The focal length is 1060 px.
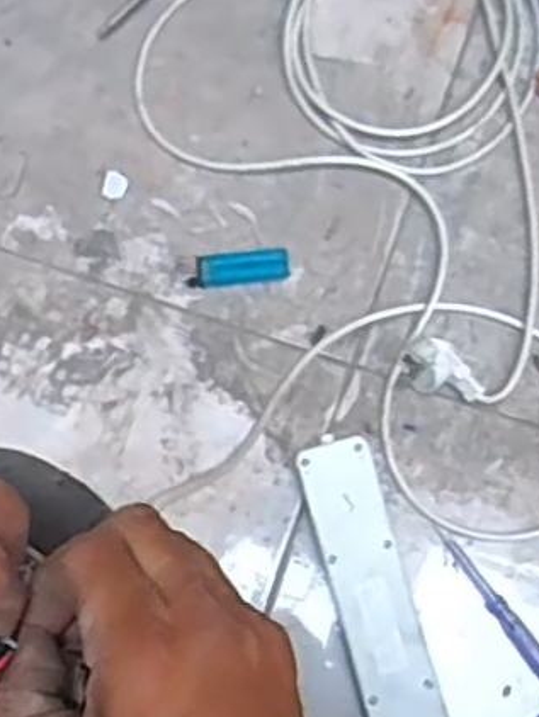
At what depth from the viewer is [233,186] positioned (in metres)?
0.823

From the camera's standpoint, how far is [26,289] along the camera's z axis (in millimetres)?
809

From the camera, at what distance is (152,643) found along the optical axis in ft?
0.993

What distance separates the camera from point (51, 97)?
2.798 feet

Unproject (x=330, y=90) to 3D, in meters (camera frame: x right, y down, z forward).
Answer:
(0.048, -0.207, 0.834)

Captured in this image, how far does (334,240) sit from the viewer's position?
0.808m

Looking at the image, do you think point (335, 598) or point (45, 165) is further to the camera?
point (45, 165)

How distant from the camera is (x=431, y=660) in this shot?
71.2cm

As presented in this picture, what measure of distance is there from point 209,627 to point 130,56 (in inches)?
25.03

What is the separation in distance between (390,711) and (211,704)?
1.397ft

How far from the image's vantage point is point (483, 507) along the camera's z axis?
0.747 meters

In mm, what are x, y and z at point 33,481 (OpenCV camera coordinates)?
(-92, 48, 415)

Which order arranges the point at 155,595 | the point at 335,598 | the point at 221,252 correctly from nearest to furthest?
1. the point at 155,595
2. the point at 335,598
3. the point at 221,252

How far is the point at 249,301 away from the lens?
79.7 cm

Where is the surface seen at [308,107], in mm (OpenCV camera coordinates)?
(30, -193, 830)

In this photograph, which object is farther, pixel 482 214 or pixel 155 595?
pixel 482 214

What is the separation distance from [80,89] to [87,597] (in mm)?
616

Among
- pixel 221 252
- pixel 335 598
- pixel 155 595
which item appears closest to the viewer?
pixel 155 595

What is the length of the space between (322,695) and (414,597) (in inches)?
3.71

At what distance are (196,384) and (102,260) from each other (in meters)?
0.121

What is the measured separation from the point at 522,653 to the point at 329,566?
146 mm

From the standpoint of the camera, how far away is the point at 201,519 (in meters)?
0.753
